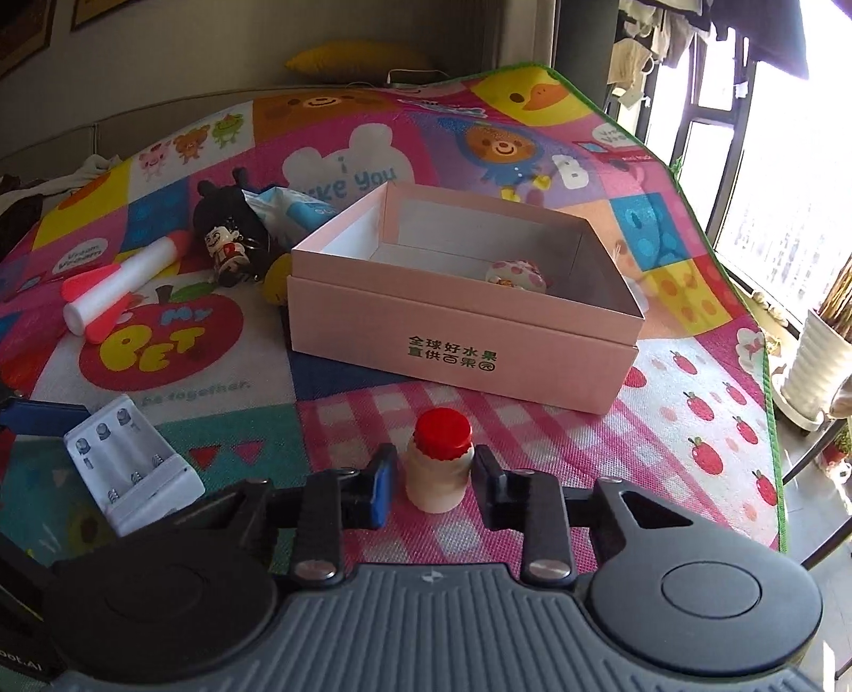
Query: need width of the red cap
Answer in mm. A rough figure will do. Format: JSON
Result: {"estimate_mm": 18}
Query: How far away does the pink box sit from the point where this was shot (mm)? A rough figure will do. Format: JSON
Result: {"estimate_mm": 211}
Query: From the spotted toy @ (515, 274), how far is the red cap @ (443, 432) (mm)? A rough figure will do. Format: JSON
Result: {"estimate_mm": 193}
